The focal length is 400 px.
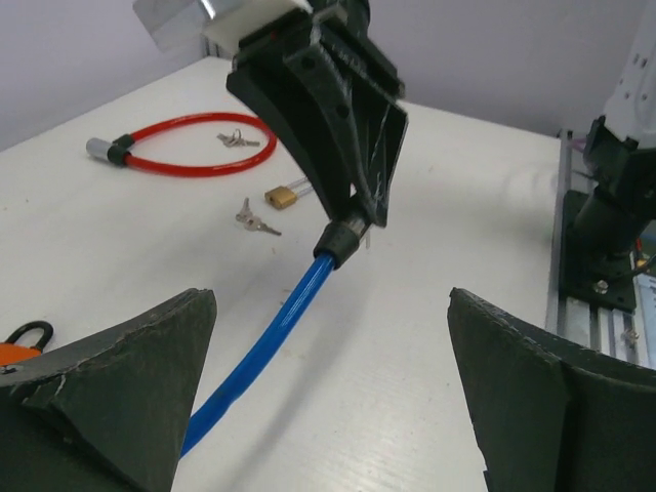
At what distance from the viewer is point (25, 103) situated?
0.581 m

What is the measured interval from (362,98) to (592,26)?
55.9 cm

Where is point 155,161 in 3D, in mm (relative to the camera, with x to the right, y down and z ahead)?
(-235, -120, 542)

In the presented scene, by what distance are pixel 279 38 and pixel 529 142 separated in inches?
21.74

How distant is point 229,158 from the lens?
55.5 cm

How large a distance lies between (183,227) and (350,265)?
7.53 inches

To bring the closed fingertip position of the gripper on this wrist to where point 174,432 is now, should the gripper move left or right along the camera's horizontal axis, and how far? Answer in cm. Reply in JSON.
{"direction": "left", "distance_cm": 4.5}

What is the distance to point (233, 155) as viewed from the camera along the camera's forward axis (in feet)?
1.845

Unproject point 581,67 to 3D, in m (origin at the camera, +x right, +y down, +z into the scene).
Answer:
(0.397, -0.287, 0.623)

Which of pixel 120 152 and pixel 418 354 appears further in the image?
pixel 120 152

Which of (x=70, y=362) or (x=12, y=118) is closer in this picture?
(x=70, y=362)

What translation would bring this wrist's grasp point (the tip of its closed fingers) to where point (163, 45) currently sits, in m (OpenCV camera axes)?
(-0.080, -0.117, 0.044)

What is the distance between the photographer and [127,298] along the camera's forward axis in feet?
1.223

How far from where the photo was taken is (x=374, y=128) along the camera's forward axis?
0.253 meters

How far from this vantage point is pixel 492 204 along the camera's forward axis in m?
0.509

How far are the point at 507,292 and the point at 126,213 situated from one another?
426 mm

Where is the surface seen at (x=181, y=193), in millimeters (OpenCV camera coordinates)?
(-181, -70, 494)

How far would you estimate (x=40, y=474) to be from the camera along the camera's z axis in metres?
0.067

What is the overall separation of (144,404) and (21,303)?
1.168ft

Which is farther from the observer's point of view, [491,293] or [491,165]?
[491,165]

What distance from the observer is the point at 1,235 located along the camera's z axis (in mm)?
425

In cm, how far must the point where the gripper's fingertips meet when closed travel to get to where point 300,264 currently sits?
26.8

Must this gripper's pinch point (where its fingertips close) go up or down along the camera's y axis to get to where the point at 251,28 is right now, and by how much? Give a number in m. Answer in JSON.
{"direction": "up", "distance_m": 0.133}

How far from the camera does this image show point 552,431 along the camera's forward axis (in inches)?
3.06

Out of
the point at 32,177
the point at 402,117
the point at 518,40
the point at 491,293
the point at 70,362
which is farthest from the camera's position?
the point at 518,40

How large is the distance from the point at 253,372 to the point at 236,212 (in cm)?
30.0

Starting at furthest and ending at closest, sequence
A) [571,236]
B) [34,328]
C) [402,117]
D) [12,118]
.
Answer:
[12,118], [571,236], [34,328], [402,117]
